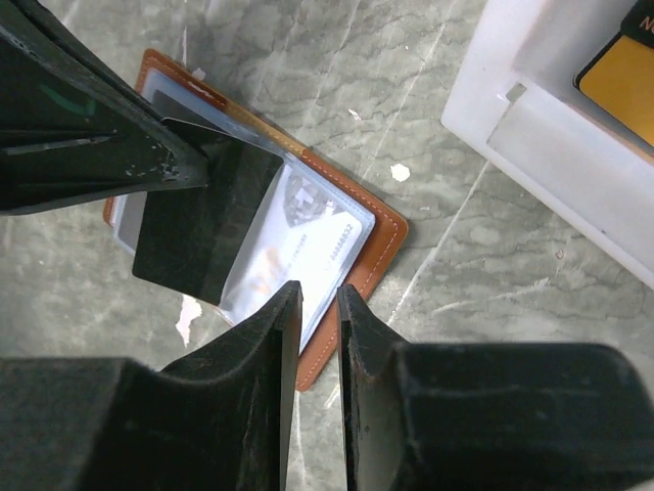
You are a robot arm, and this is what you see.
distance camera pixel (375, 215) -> 6.4 inches
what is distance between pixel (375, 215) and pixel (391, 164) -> 0.8 inches
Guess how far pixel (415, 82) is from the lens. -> 5.8 inches
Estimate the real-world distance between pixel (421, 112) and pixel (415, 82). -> 0.4 inches
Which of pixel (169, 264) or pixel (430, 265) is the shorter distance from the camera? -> Pixel (430, 265)
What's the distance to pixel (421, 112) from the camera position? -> 5.9 inches
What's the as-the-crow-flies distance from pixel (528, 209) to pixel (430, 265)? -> 1.6 inches
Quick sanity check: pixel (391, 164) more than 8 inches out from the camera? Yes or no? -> No
